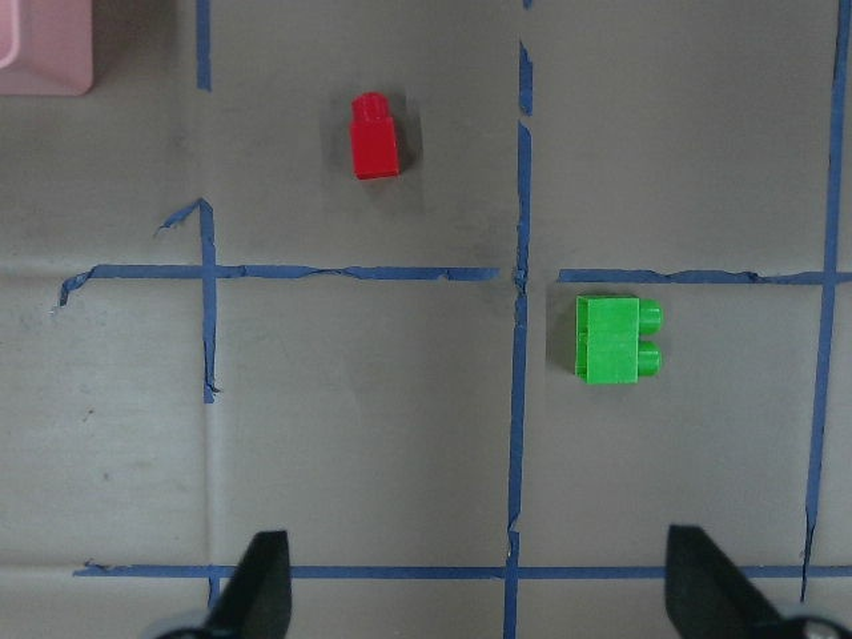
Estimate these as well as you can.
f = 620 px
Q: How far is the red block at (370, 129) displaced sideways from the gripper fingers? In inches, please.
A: 2.1 in to the left, more or less.
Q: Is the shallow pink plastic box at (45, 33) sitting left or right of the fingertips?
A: From what I can see, left.
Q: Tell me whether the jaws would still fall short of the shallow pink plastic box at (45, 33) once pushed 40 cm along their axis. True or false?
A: false
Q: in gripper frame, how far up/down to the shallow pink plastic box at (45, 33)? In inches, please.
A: Move the gripper 8.2 in up.
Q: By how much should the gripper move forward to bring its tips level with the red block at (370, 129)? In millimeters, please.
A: 290 mm or so.
